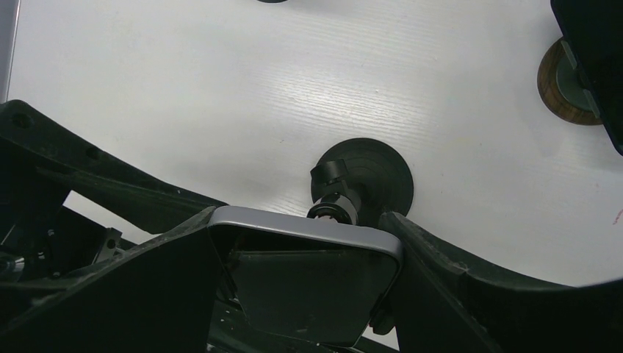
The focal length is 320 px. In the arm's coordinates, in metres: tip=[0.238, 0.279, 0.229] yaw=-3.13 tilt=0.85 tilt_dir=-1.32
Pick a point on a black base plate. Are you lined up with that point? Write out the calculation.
Black base plate: pixel (379, 178)
Going straight down, the gripper lands at: (303, 213)
Gap right in the picture ≈ 0.025 m
Gap up in the picture ≈ 0.004 m
Picture right, in the arm's axes = (cos(yaw), sin(yaw)) = (cos(-3.13), sin(-3.13)) = (-1.000, -0.012)
Picture up, in the arm's axes = (-sin(yaw), cos(yaw)) = (0.012, -1.000)
Move = gap right × picture right + gap up × picture up = 0.025 × (-1.000, -0.012) + 0.004 × (0.012, -1.000) = (-0.025, -0.004) m
New position = tip + move = (0.238, 0.279) + (-0.025, -0.004) = (0.213, 0.275) m
Distance to move = √((-0.025)² + (-0.004)²) = 0.025 m
Lined up (within 0.02 m)? 0.025 ≥ 0.02, so no
